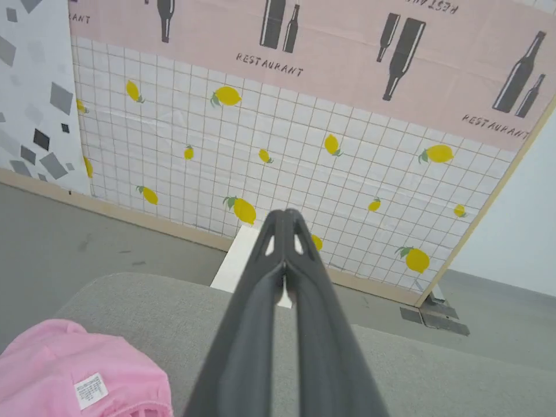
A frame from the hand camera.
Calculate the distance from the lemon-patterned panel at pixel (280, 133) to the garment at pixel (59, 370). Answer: roughly 63.6 centimetres
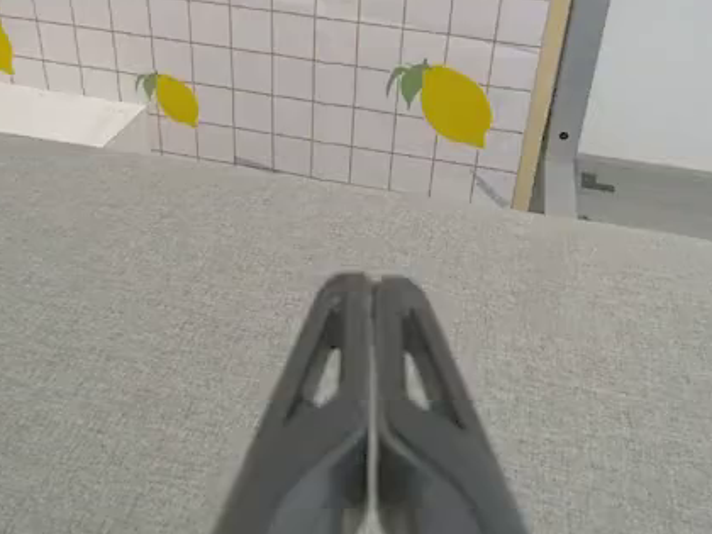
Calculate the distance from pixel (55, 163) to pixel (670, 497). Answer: roughly 32.6 centimetres
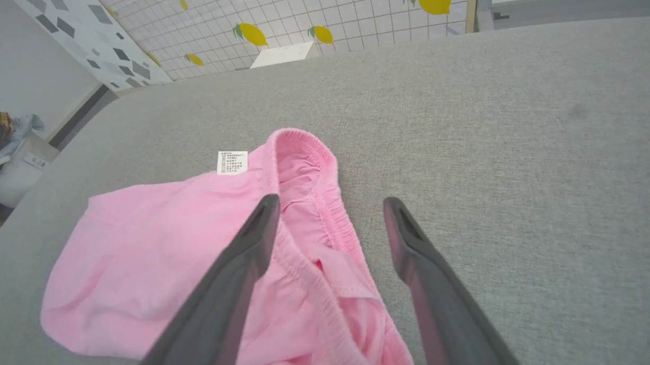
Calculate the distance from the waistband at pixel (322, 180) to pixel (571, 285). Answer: roughly 16.4 centimetres
